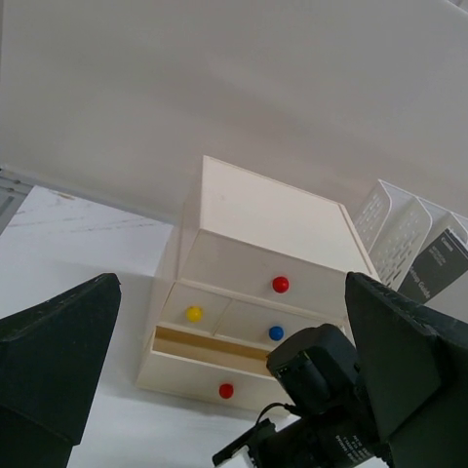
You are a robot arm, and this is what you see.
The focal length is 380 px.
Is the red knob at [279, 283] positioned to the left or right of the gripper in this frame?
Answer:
right
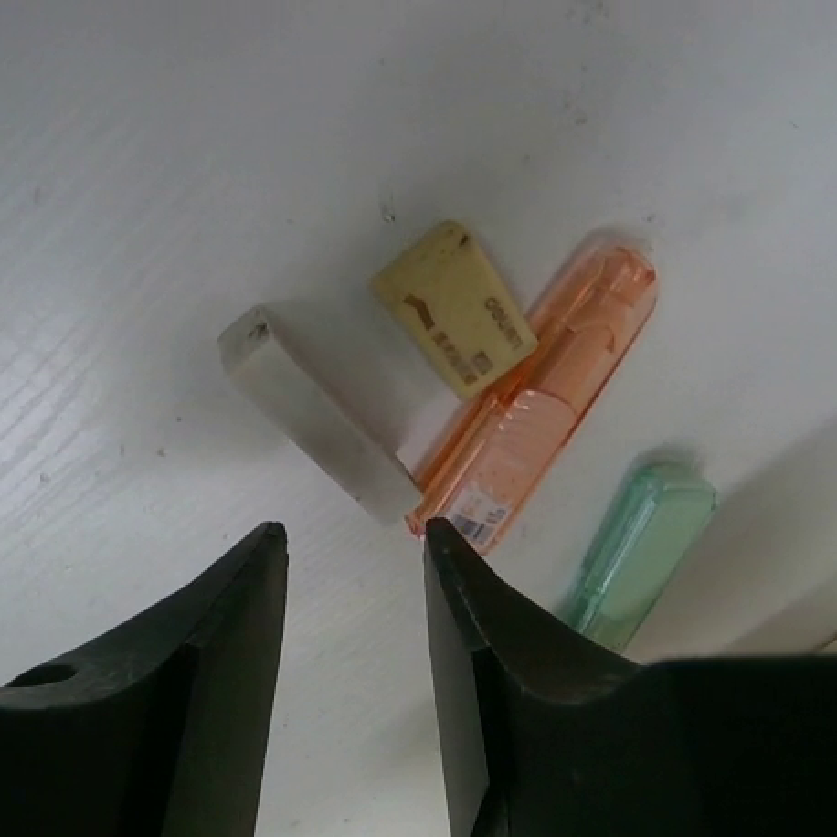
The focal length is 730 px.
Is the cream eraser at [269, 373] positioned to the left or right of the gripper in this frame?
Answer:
left
